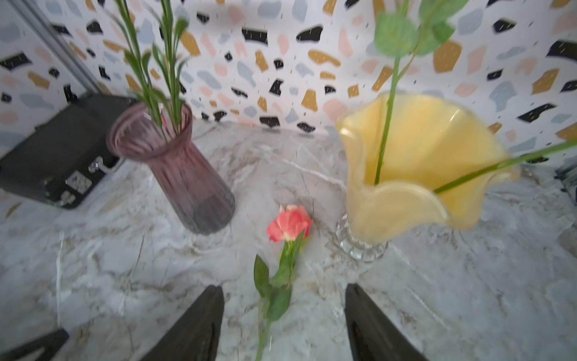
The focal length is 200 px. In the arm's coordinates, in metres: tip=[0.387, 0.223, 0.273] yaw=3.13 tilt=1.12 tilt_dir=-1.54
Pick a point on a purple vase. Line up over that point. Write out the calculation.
Purple vase: at (199, 194)
Going straight down, the gripper lands at: (300, 331)
Error right in the image ≈ -0.147 m
Error up in the image ≈ 0.154 m
Image right, in the arm's axes = (cos(yaw), sin(yaw)) = (cos(3.13), sin(3.13)) = (-1.000, 0.012)
Image up, in the arm's axes = (-sin(yaw), cos(yaw)) = (-0.012, -1.000)
Move = error right × image right + error up × image up = -0.147 × (-1.000, 0.012) + 0.154 × (-0.012, -1.000) = (0.145, -0.156) m
Target = tip + move = (0.387, 0.223) + (0.145, -0.156) = (0.532, 0.067) m
Distance to move = √(0.145² + (-0.156)²) = 0.213 m
Lined up before moving (within 0.02 m)? 0.213 ≥ 0.02, so no
